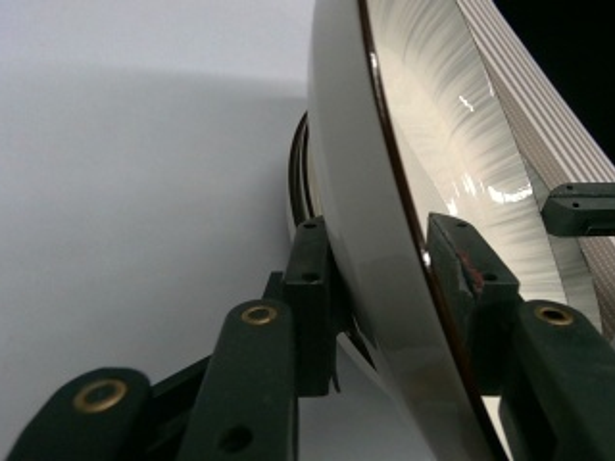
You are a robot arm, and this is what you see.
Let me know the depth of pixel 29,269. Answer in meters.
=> approximately 0.127 meters
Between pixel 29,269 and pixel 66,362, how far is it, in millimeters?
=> approximately 29 millimeters
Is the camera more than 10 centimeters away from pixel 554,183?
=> yes
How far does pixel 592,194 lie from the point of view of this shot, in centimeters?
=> approximately 18.9 centimeters
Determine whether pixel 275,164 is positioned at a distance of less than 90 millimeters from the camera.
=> no
